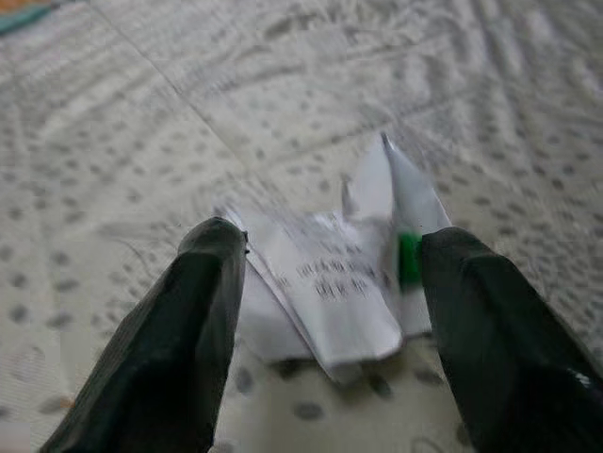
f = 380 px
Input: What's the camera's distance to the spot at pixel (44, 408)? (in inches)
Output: 4.6in
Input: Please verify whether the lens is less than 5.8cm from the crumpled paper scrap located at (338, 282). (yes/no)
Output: no
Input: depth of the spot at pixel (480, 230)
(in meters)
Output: 0.164m
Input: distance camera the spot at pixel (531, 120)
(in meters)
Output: 0.231m
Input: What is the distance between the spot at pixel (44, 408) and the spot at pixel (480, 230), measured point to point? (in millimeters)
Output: 170mm
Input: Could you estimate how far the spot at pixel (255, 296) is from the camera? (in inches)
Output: 5.5in
